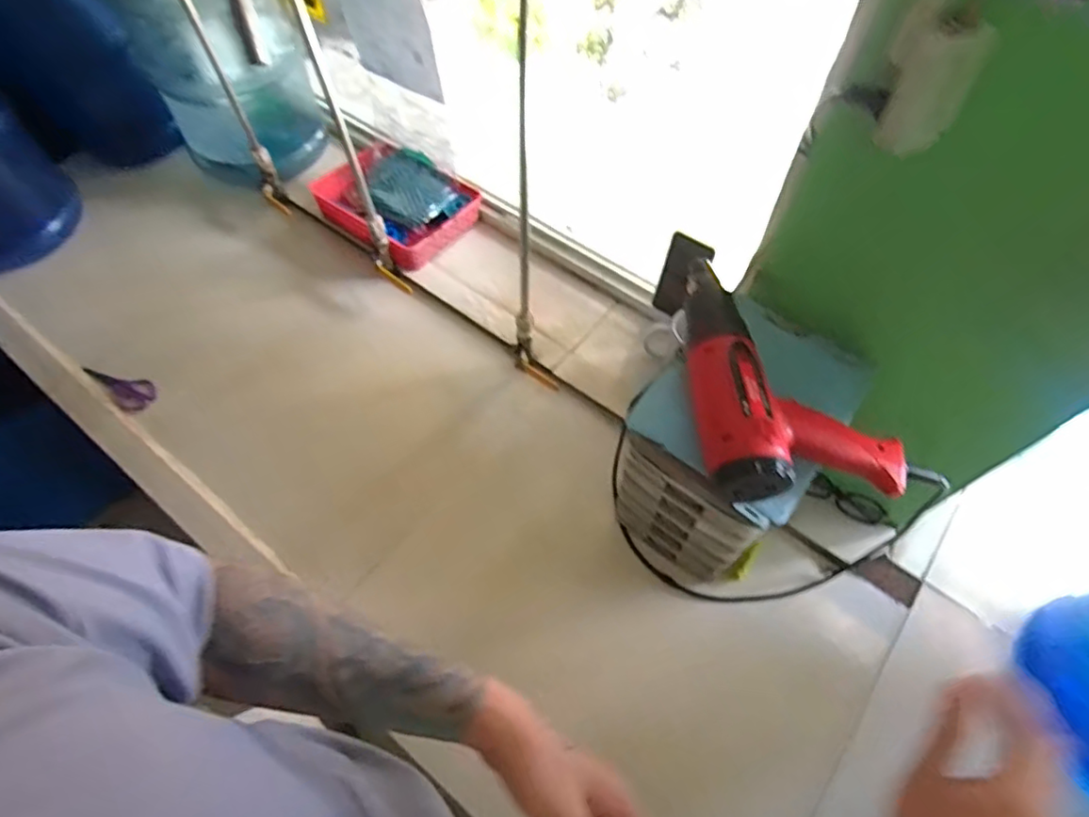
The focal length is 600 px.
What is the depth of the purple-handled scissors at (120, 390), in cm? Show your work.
Edge pixels: (84, 371), (155, 385)
Actual size parallel to the image plane ≈ 10.8 cm
Size in pixels = √((155 − 84)² + (385 − 371)²) = 72 px
Depth = focal length × actual size / size in pixels = 600 × 10.8 / 72 = 90.0 cm
